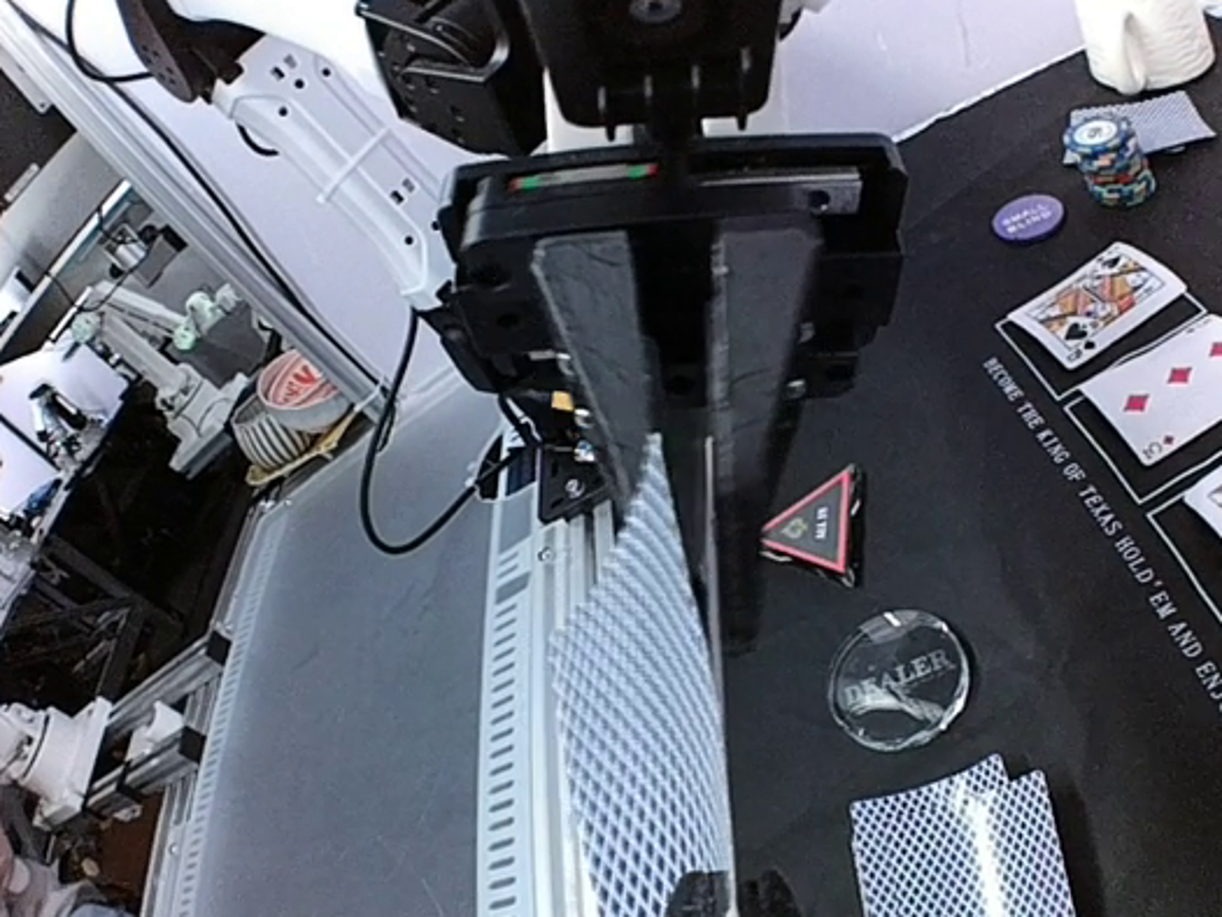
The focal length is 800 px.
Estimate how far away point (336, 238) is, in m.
0.644
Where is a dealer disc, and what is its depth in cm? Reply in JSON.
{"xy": [901, 673], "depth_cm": 31.2}
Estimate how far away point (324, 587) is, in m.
0.630
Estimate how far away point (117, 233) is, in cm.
70.4
